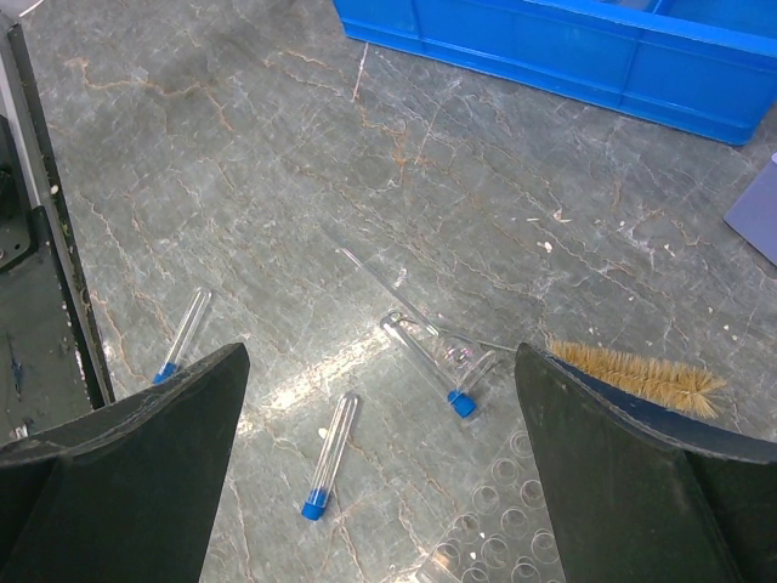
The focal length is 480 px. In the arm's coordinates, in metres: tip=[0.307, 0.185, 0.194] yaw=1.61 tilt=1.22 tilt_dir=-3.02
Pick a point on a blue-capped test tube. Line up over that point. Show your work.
Blue-capped test tube: at (346, 407)
Going straight down, the gripper lands at: (445, 412)
Error right in the picture ≈ -0.069 m
Error up in the picture ≈ 0.006 m
Picture right, in the arm's axes = (cos(yaw), sin(yaw)) = (cos(1.61), sin(1.61)) = (-0.039, 0.999)
Picture up, in the arm's axes = (-sin(yaw), cos(yaw)) = (-0.999, -0.039)
Move = error right * picture right + error up * picture up = -0.069 * (-0.039, 0.999) + 0.006 * (-0.999, -0.039) = (-0.003, -0.069) m
New position = tip + move = (0.307, 0.185) + (-0.003, -0.069) = (0.304, 0.116) m
Length of the move = sqrt((-0.003)^2 + (-0.069)^2) = 0.069 m
Lined up before moving (within 0.02 m)? 0.069 >= 0.02, so no
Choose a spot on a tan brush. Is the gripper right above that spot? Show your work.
Tan brush: at (675, 385)
Going straight down, the gripper lands at: (445, 412)
Error right in the picture ≈ 0.133 m
Error up in the picture ≈ 0.008 m
Picture right, in the arm's axes = (cos(yaw), sin(yaw)) = (cos(1.61), sin(1.61)) = (-0.039, 0.999)
Picture up, in the arm's axes = (-sin(yaw), cos(yaw)) = (-0.999, -0.039)
Move = error right * picture right + error up * picture up = 0.133 * (-0.039, 0.999) + 0.008 * (-0.999, -0.039) = (-0.013, 0.133) m
New position = tip + move = (0.307, 0.185) + (-0.013, 0.133) = (0.294, 0.318) m
Length of the move = sqrt((-0.013)^2 + 0.133^2) = 0.134 m
Lined up (within 0.02 m)? 0.134 >= 0.02, so no
